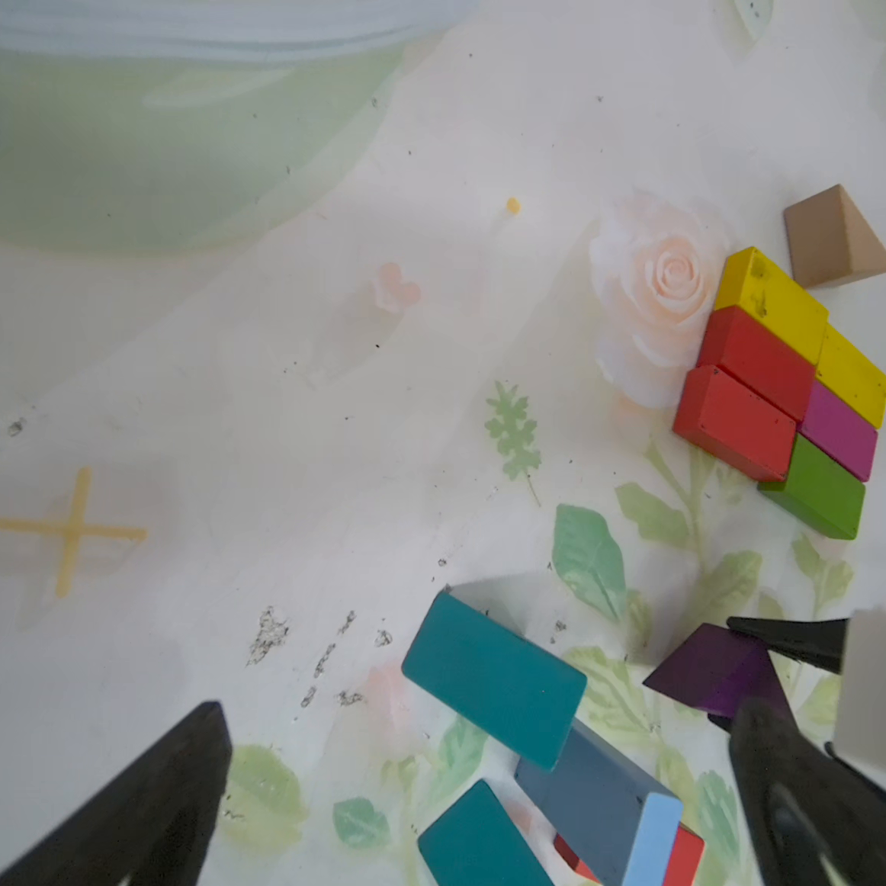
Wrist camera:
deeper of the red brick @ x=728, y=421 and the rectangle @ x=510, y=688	the red brick
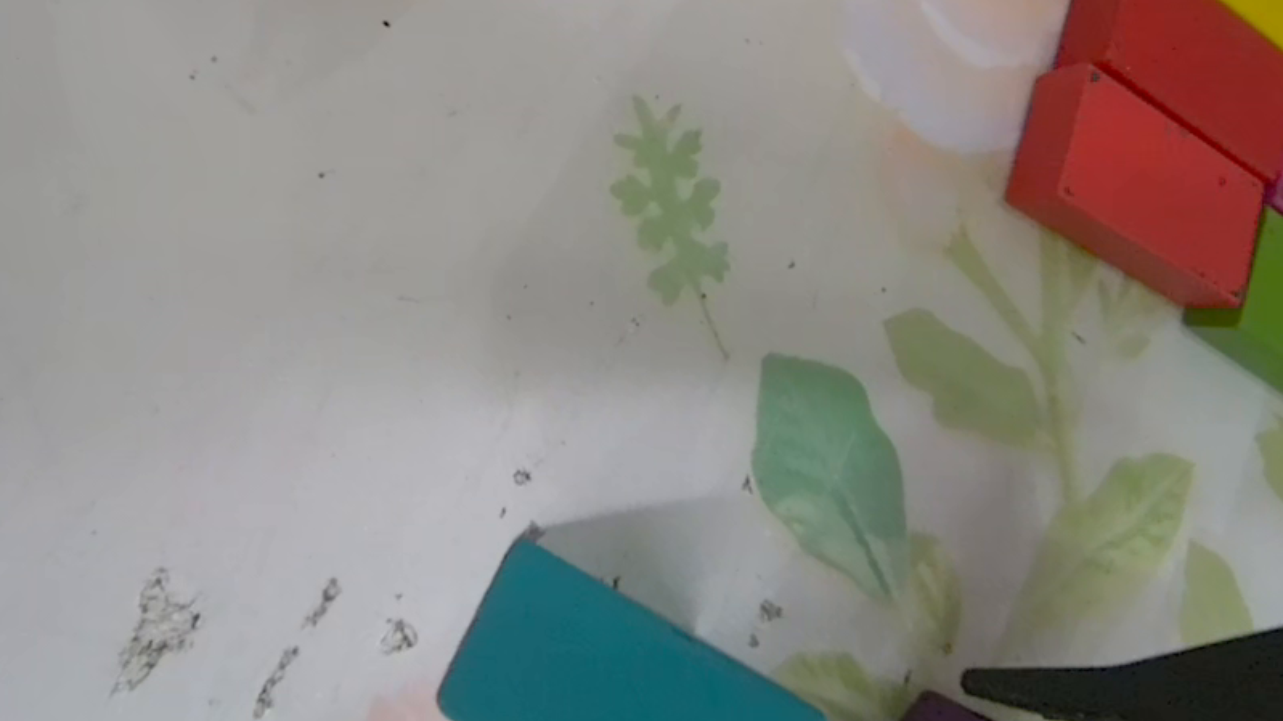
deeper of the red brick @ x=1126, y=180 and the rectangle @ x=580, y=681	the red brick
